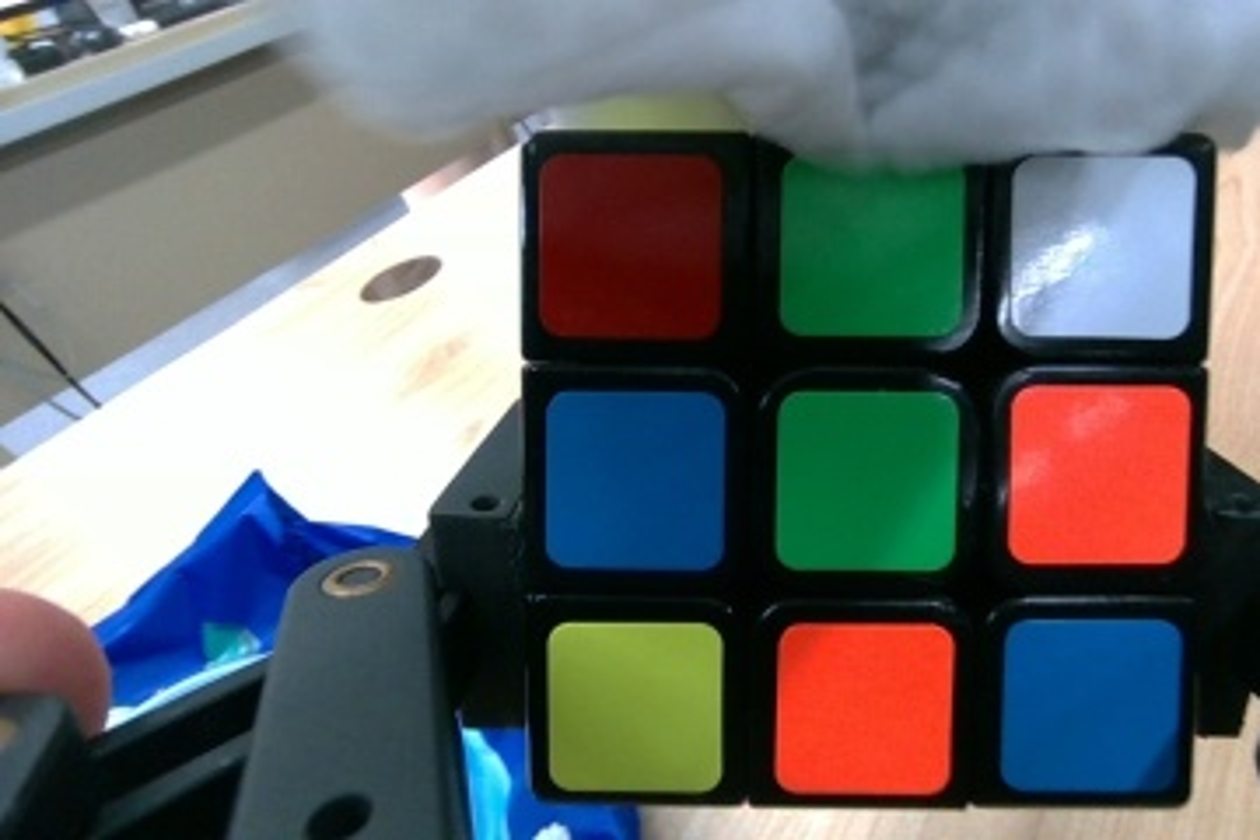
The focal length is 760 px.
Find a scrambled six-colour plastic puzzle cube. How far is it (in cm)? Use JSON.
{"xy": [862, 400], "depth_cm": 6.8}
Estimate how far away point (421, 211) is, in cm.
52.0
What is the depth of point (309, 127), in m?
1.472
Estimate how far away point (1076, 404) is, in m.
0.067
